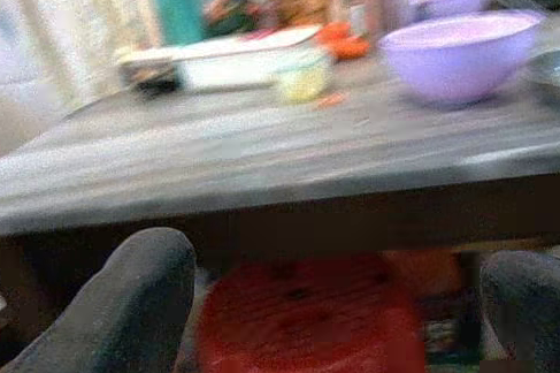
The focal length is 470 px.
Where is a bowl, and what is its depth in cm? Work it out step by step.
Position in the image: (460, 58)
Opposite edges: (389, 69), (532, 49)
Apparent span = √((532 − 389)² + (69 − 49)²) = 144 px
True span ≈ 12.2 cm
Distance from the camera = focal length × true span ÷ apparent span = 470 × 12.2 ÷ 144 = 39.8 cm
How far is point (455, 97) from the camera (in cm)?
41.8
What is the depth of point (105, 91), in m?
0.96
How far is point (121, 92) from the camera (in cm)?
79.6
